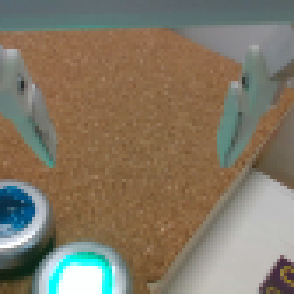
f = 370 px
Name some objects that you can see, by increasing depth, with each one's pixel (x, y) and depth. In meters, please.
1. round silver tin: [40, 281], 0.242 m
2. round silver tin: [26, 229], 0.268 m
3. white cardboard box: [236, 250], 0.444 m

